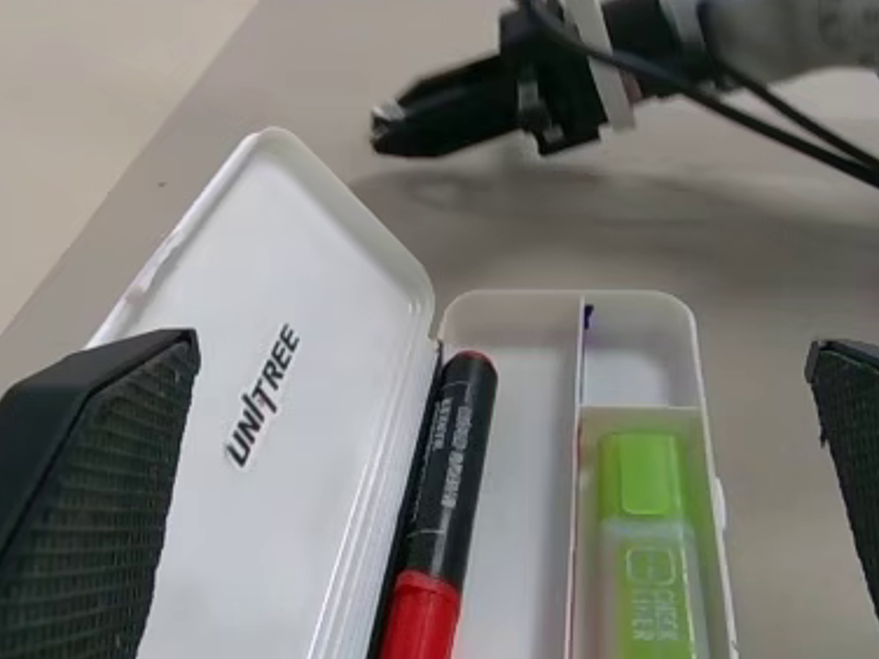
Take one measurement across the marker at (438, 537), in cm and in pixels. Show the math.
Actual span: about 1.6 cm
Edge pixels: (408, 532), (468, 543)
Apparent span = sqrt((468 - 408)^2 + (543 - 532)^2) = 61 px
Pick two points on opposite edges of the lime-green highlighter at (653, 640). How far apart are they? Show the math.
Actual span: about 2.5 cm
Edge pixels: (601, 642), (706, 638)
Apparent span = sqrt((706 - 601)^2 + (642 - 638)^2) = 105 px
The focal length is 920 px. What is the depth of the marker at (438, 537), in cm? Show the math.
Distance = focal length * actual span / apparent span = 920 * 1.6 / 61 = 24.1 cm
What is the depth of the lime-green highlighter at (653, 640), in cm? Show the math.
Distance = focal length * actual span / apparent span = 920 * 2.5 / 105 = 21.9 cm
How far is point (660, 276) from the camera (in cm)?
33.6
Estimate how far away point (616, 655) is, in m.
0.214
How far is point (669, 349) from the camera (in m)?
0.303
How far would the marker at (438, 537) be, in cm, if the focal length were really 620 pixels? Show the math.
Distance = focal length * actual span / apparent span = 620 * 1.6 / 61 = 16.3 cm
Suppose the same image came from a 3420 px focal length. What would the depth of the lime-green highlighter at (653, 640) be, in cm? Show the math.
Distance = focal length * actual span / apparent span = 3420 * 2.5 / 105 = 81.4 cm
